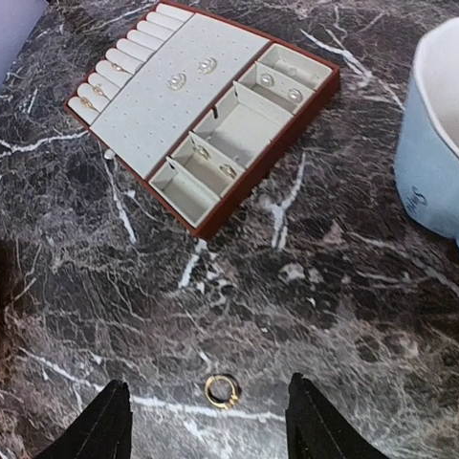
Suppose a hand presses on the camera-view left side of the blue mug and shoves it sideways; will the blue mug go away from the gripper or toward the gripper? away from the gripper
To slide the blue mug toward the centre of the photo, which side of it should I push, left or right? right
